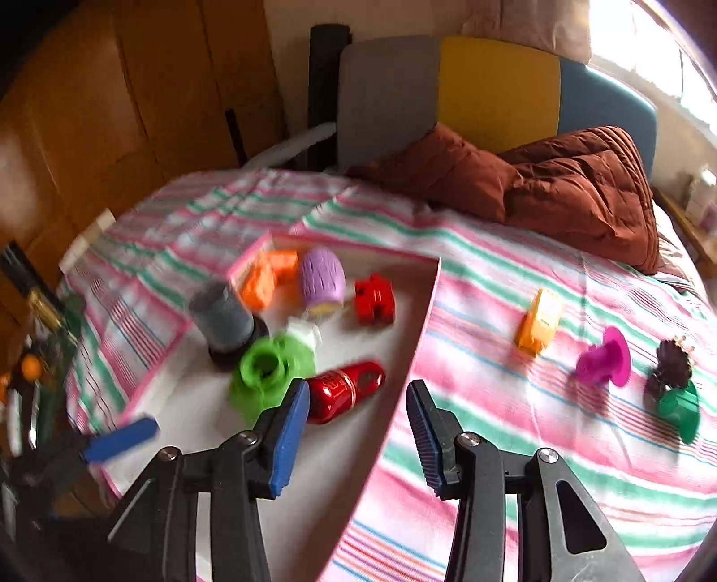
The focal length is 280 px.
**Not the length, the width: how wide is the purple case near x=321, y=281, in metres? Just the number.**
0.039

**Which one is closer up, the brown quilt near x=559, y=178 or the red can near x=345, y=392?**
red can

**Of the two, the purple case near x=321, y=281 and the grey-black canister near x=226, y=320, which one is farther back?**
purple case

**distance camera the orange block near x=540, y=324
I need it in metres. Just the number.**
0.182

